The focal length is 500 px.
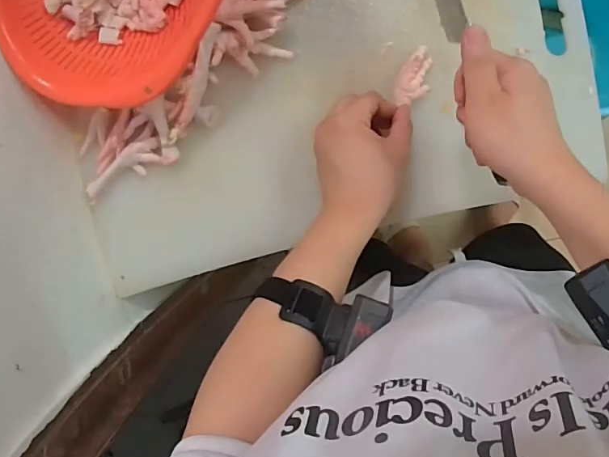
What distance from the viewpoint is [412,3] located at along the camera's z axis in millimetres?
479

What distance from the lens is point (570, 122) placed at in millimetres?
465

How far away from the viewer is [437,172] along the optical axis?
1.668ft

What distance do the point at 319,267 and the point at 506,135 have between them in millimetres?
181

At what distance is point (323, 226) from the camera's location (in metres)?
0.42

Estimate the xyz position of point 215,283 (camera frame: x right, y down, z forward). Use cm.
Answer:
(-17.2, 9.7, 94.2)

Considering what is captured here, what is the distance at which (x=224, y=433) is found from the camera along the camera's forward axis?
0.33 meters

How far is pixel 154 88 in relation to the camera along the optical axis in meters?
0.44

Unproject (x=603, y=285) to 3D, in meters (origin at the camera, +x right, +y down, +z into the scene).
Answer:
(0.188, 0.032, 0.273)

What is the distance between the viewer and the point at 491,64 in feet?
1.09

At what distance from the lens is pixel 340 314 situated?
16.07 inches

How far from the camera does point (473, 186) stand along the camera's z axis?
0.50 metres

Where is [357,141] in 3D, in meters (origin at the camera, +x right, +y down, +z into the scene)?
(0.043, -0.075, 0.422)
